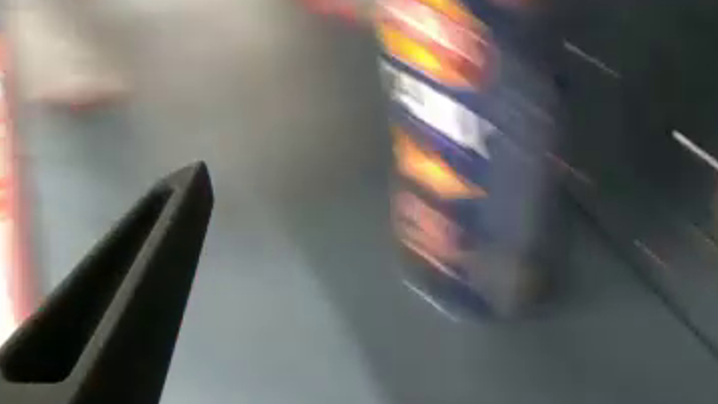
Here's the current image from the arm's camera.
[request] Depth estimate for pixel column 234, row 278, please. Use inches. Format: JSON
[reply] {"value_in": 14.3}
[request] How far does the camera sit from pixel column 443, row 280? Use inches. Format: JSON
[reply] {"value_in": 12.6}
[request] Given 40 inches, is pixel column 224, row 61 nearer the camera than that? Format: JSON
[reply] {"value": true}
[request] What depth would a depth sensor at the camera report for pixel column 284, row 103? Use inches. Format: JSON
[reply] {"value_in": 18.0}
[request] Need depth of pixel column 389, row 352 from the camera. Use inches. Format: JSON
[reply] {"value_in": 13.1}
